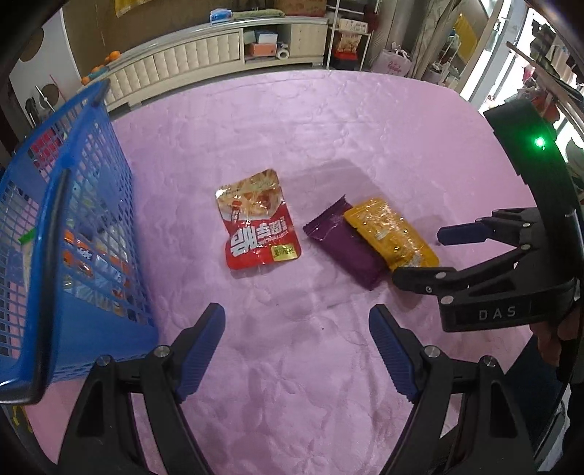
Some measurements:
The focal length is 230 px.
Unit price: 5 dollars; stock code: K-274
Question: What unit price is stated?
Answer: 5 dollars

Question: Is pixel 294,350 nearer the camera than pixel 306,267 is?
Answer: Yes.

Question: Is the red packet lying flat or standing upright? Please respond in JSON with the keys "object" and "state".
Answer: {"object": "red packet", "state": "lying flat"}

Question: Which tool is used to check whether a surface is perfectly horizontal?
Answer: A spirit level

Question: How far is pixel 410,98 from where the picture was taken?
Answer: 33.0 centimetres.

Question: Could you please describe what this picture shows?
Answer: The picture shows a pink-covered table with several small packets on it, a blue basket on the left, and black robotic grippers, one of which is at a gold packet.

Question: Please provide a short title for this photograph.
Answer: Snack packets on a table

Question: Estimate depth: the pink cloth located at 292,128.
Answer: 24.7 centimetres.

